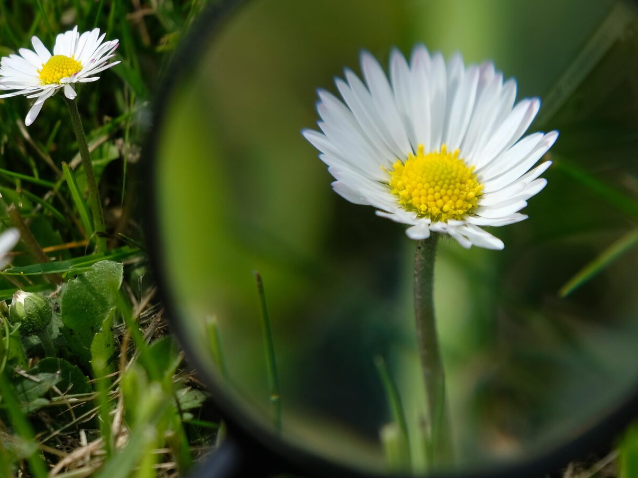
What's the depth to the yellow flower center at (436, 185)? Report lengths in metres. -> 0.116 m
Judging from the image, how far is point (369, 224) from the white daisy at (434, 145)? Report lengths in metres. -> 0.010 m
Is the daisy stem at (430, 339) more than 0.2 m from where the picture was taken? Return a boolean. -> false
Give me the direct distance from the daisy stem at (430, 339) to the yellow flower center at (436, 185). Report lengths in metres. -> 0.015 m
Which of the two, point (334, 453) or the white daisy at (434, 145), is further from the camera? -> the white daisy at (434, 145)
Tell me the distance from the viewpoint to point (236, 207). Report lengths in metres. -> 0.110 m
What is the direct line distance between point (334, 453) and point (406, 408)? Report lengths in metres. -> 0.009 m
